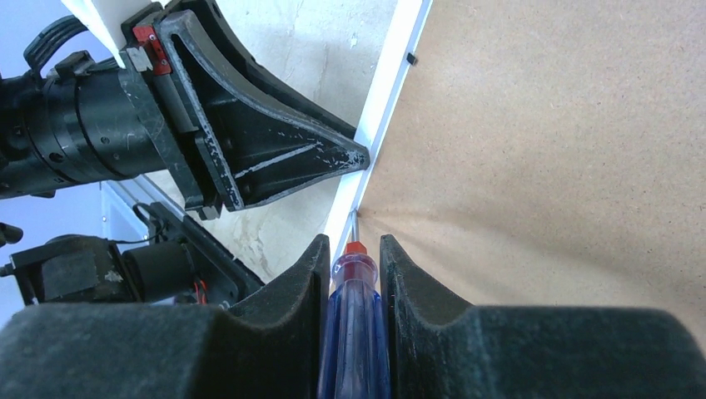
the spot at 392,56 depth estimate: 20.4 cm
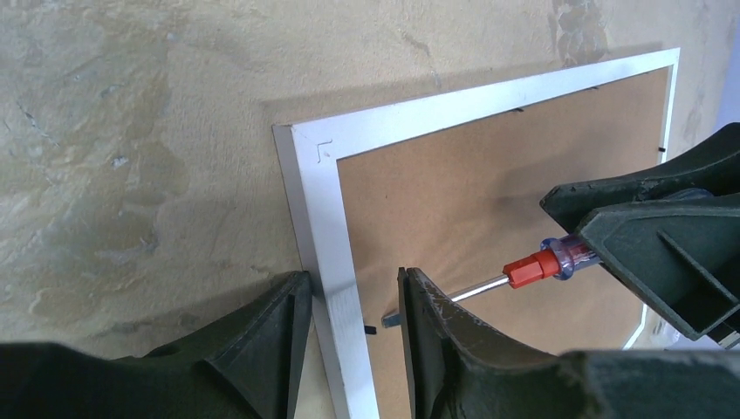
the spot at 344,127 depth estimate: 13.5 cm
